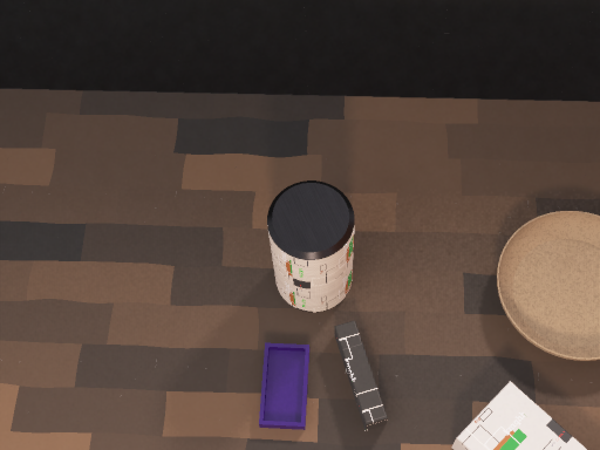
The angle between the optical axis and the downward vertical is 25 degrees.
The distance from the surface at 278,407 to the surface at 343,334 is 0.079 metres.
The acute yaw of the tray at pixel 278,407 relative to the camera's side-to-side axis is 87 degrees.
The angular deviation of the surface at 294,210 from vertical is 90 degrees.
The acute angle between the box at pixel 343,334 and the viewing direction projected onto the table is 12 degrees.
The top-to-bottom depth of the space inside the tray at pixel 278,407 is 0.008 metres.
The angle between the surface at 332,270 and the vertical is 0 degrees.
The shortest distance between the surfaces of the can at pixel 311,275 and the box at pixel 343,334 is 0.022 metres.
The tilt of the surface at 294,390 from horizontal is 0 degrees.
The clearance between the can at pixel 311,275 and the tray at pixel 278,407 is 0.031 metres.
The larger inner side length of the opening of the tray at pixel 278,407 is 0.061 metres.
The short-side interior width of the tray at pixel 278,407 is 0.030 metres.
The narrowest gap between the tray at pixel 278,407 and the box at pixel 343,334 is 0.023 metres.
